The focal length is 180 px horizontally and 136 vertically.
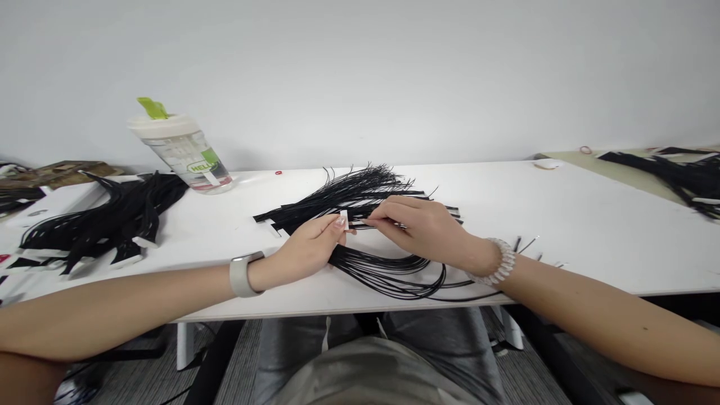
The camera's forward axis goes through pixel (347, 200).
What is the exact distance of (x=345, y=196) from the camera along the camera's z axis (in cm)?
35.5

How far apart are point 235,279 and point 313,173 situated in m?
0.349

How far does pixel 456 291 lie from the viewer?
0.669ft

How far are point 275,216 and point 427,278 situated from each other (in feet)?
0.824

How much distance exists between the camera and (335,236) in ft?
0.675

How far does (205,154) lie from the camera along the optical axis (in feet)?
1.141

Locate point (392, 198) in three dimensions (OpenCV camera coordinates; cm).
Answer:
(4.9, -0.3, 20.0)

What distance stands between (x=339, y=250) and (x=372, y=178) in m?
0.253

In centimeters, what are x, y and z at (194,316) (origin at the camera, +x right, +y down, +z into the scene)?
(-15.4, 15.5, 18.6)

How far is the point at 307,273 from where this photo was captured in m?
0.185

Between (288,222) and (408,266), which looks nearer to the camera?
(408,266)

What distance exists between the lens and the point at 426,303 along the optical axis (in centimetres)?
19.4

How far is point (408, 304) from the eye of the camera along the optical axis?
0.196 m

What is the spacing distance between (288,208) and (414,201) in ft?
0.722

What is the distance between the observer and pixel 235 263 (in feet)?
0.598

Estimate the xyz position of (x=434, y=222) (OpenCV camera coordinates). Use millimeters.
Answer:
(78, 26, 165)

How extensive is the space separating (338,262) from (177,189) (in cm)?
42.4

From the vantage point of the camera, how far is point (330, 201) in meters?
0.342

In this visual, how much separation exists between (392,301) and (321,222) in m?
0.137
